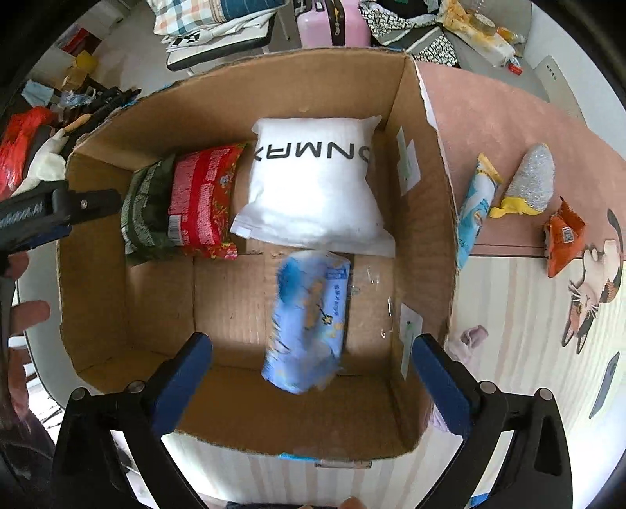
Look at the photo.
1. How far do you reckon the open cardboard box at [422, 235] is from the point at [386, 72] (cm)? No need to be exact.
11cm.
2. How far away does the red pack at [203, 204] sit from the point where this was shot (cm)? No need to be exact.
19cm.
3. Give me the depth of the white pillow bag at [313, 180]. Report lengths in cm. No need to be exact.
16cm.
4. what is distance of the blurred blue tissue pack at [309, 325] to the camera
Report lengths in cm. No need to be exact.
19cm.
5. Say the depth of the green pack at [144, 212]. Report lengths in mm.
186mm.
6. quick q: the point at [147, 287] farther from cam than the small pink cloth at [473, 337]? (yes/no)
Yes.
